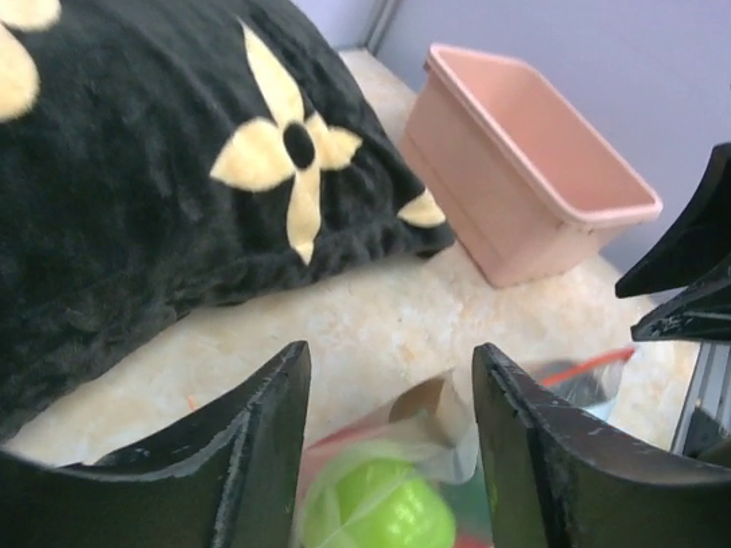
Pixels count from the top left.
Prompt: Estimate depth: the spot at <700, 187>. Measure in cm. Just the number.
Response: 33.6

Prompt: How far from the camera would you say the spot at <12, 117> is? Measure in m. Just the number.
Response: 0.236

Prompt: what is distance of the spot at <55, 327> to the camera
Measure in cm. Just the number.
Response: 26.7

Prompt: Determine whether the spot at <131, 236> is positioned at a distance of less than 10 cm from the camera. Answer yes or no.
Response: No

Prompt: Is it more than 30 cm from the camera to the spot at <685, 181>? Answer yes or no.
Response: Yes

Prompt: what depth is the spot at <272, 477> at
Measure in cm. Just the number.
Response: 9.9

